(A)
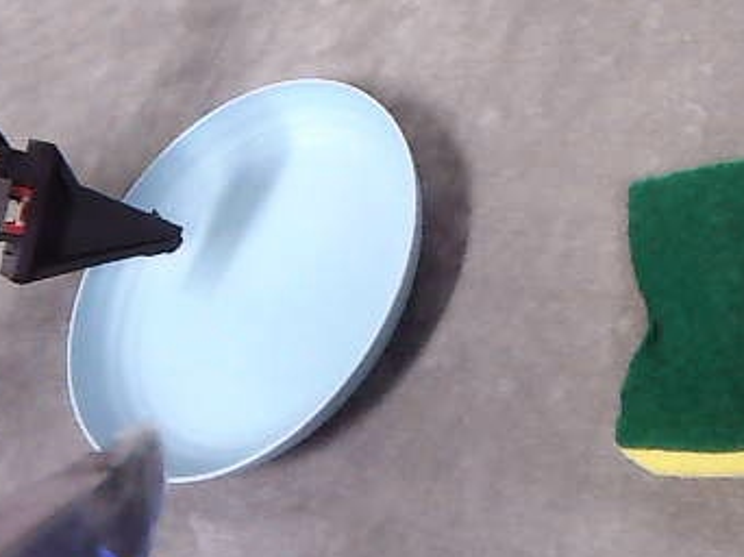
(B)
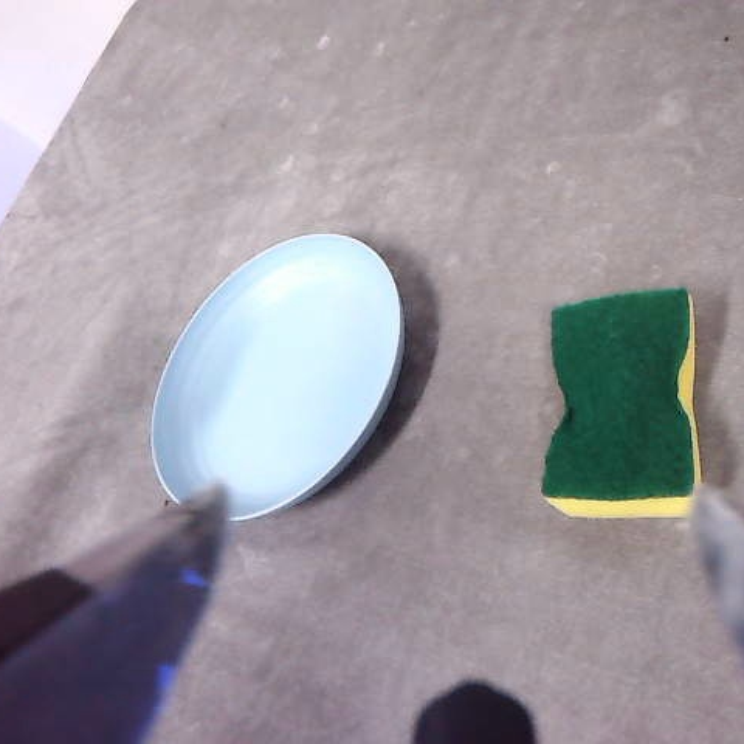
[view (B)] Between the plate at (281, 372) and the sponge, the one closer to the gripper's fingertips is the sponge.
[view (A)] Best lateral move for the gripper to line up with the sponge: right.
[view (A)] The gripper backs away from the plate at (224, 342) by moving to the right.
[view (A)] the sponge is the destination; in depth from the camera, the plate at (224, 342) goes closer
